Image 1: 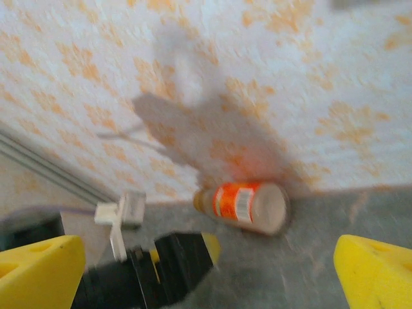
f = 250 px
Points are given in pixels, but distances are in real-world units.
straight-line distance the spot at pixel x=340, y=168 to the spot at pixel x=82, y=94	32.5 cm
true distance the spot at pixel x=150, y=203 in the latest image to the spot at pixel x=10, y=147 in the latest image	33.6 cm
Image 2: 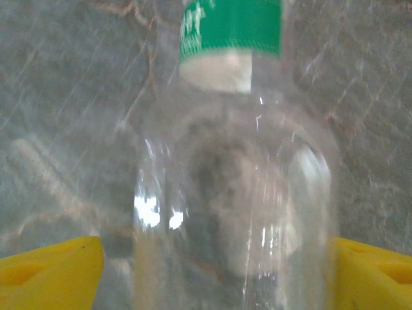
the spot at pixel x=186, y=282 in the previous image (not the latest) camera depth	24.3 cm
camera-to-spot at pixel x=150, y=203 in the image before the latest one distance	57.9 cm
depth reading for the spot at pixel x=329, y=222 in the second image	12.4 cm
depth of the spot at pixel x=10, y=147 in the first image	55.7 cm
